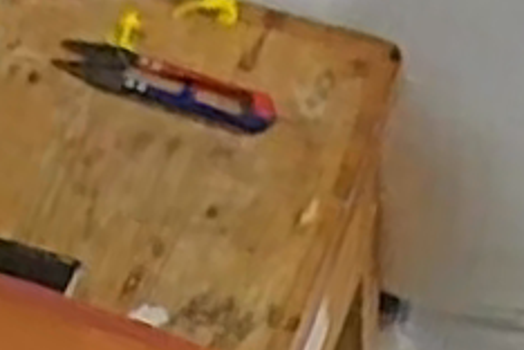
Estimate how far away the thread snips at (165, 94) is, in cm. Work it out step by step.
Endpoints: (61, 53), (274, 121)
Actual size ≈ 11.0 cm
Size in the image = √((274 − 61)² + (121 − 53)²) = 224 px
Focal length ≈ 1410 px
Distance = focal length × actual size ÷ size in the image = 1410 × 11.0 ÷ 224 = 69.2 cm
